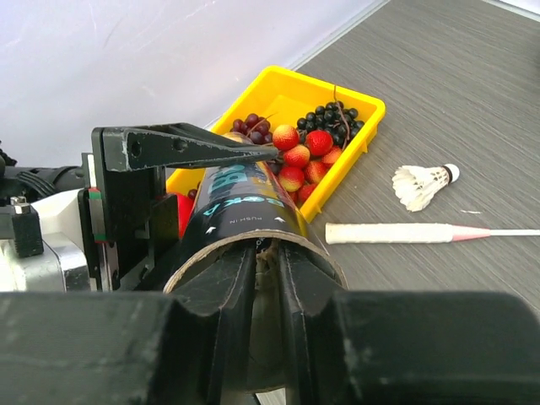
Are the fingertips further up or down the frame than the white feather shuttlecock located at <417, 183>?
down
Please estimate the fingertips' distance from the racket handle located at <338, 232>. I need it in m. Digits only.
0.328
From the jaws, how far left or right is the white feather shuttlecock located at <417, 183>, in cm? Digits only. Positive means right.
19.3
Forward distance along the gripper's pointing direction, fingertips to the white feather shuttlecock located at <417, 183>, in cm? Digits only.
21.4
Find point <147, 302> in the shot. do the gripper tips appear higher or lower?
higher
